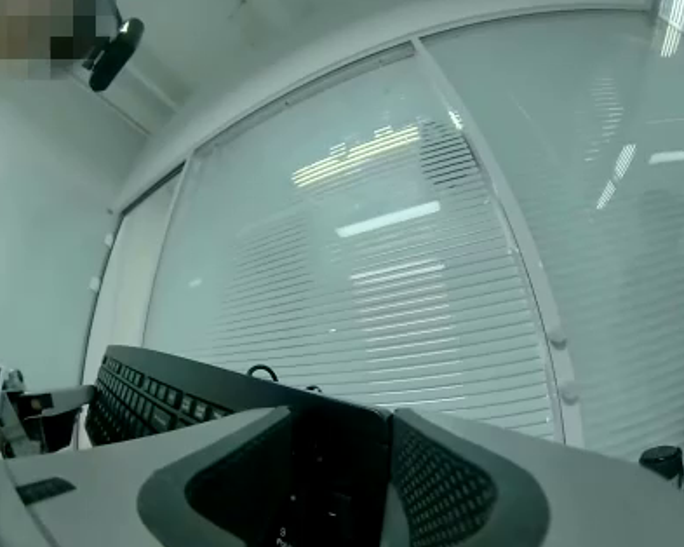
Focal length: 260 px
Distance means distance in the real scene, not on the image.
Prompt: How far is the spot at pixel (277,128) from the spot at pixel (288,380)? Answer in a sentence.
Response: The spot at pixel (288,380) lies at a distance from the spot at pixel (277,128) of about 98.2 centimetres.

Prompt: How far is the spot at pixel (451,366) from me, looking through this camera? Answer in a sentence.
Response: From where the picture was taken, the spot at pixel (451,366) is about 42.9 centimetres away.

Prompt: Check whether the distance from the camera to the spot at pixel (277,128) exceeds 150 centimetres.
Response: nope

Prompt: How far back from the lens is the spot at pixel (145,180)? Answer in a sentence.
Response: The depth of the spot at pixel (145,180) is 146.0 centimetres.

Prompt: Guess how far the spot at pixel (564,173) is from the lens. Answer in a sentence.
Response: From the viewpoint of this photo, the spot at pixel (564,173) is 44.6 centimetres away.

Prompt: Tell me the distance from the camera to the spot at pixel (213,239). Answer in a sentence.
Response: The image puts the spot at pixel (213,239) at a depth of 88.5 centimetres.

